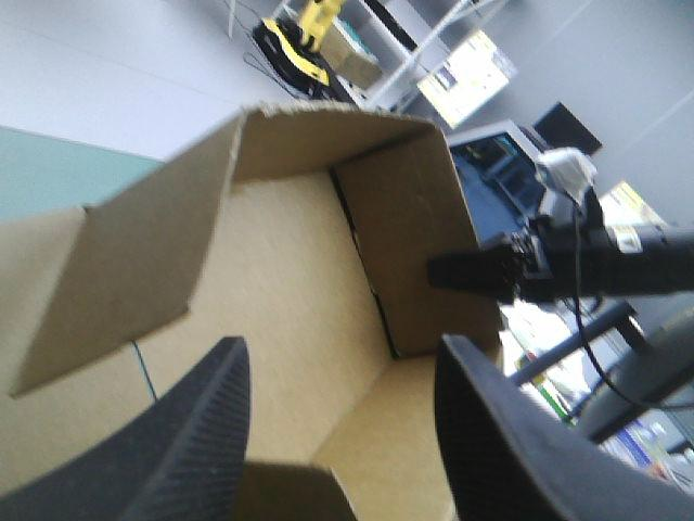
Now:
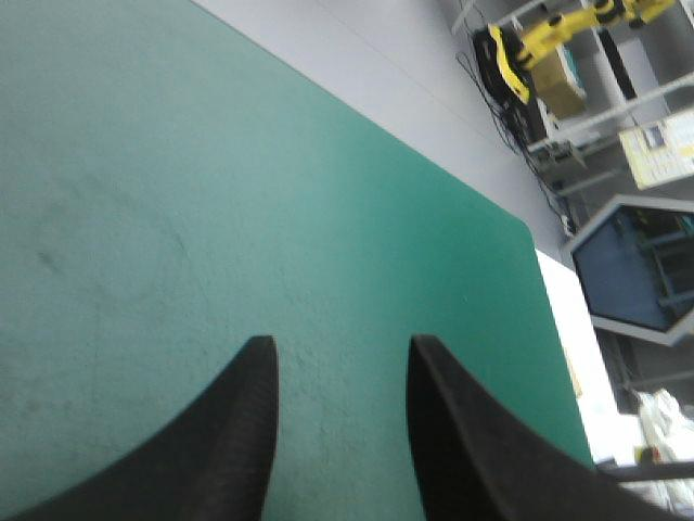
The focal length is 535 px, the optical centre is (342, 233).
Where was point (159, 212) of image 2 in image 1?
out of view
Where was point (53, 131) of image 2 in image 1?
out of view
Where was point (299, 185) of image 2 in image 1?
out of view
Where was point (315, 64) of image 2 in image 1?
[87, 110]
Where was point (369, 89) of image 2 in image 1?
[160, 117]
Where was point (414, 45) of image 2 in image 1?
[196, 61]
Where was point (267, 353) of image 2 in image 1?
on the gripper
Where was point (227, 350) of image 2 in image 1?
out of view
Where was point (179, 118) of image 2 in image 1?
out of view
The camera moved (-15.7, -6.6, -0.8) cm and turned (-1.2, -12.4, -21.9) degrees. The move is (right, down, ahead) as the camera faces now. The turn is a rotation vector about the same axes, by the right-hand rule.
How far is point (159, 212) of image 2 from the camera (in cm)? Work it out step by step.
In image 1: out of view, so can't triangulate
Depth ≈ 38.0 cm
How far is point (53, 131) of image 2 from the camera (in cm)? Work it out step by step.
In image 1: out of view, so can't triangulate
Depth ≈ 33.9 cm
